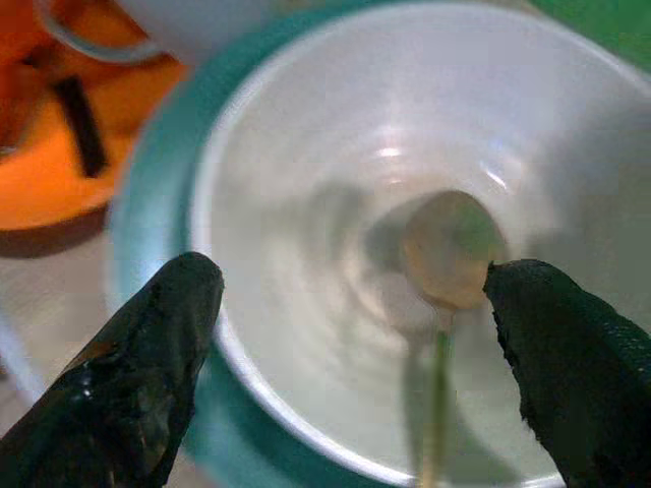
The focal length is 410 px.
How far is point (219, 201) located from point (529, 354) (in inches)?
3.68

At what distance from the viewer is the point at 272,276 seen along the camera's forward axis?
0.141 metres

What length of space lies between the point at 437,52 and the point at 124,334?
134 millimetres

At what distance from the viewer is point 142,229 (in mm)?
147

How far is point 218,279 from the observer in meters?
0.097

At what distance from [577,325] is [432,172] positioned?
10.1 centimetres

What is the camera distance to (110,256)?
143mm

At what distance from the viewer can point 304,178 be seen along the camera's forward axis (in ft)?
0.499

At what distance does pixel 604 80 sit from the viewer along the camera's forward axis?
135mm

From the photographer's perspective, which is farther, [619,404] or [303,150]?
[303,150]

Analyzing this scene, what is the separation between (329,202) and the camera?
0.156 m

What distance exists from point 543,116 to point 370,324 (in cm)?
9.8

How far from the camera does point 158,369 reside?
0.223ft

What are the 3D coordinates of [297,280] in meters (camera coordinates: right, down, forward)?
(-0.010, 0.014, 0.146)

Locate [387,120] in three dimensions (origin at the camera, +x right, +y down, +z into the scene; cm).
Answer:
(2.3, -4.6, 15.8)

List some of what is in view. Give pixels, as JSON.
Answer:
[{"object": "spoon", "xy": [448, 255]}]

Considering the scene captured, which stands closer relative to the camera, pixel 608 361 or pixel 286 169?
pixel 608 361

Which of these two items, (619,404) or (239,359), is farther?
(239,359)
